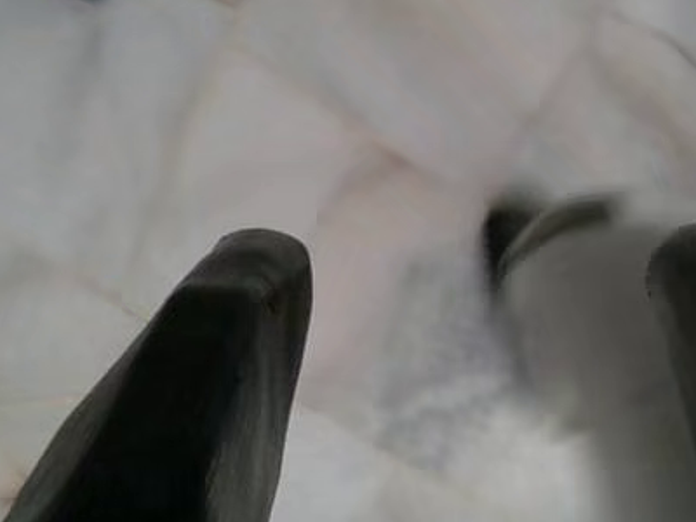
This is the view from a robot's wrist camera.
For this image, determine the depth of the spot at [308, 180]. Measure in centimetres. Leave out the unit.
63.9

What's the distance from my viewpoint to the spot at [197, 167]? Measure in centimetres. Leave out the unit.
65.6

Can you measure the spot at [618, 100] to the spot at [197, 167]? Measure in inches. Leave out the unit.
14.9

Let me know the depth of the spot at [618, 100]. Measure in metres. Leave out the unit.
0.584

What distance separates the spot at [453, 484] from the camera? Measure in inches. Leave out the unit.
26.2

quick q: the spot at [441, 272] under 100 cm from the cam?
yep

